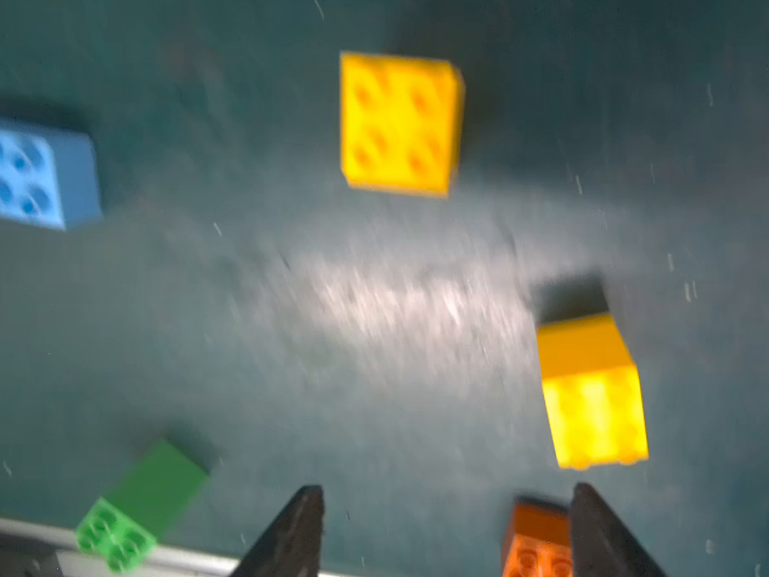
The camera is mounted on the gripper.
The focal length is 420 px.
Would a 1 centimetre slot accommodate the square green plastic brick at (133, 515) widthwise?
(A) No
(B) Yes
(A) No
Report the depth value at the orange brick at (535, 559).
(A) 20 centimetres
(B) 13 centimetres
(A) 20 centimetres
Of the square green plastic brick at (133, 515) and the yellow brick at (401, 97), which is a longer way from the camera?
(A) the square green plastic brick
(B) the yellow brick
(A) the square green plastic brick
